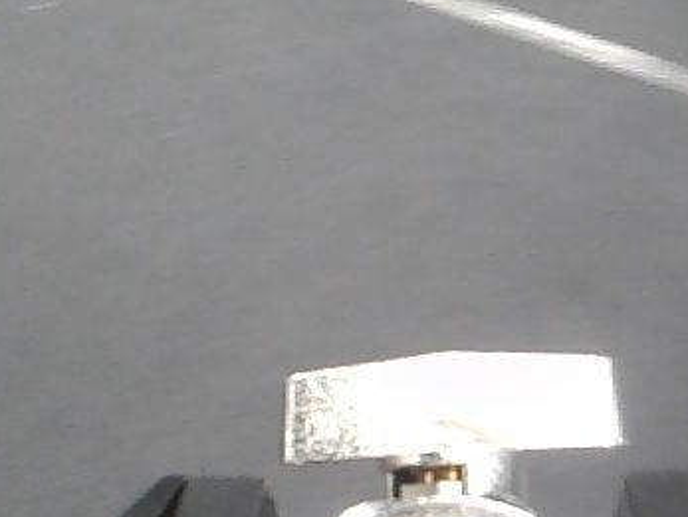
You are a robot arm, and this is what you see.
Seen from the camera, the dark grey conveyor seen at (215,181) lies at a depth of 704 millimetres.
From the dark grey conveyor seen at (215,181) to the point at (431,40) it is 234 millimetres.
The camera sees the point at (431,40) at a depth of 812 millimetres.
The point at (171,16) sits 885 millimetres from the camera.
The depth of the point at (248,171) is 710 millimetres.
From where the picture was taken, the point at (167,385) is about 570 millimetres away.
